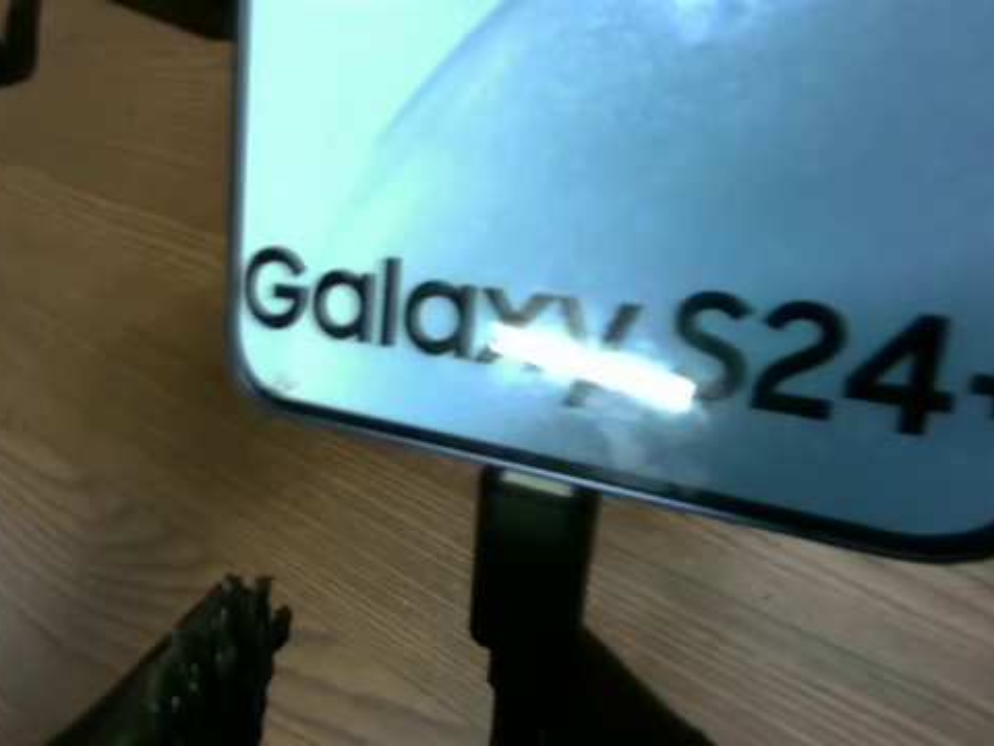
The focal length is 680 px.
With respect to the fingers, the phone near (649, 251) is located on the right.
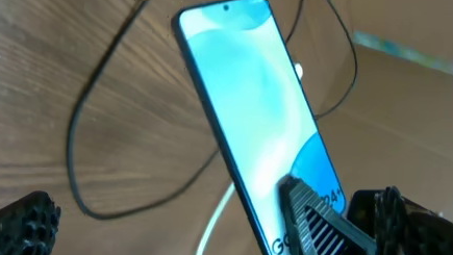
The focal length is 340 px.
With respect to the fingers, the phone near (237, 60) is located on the right.
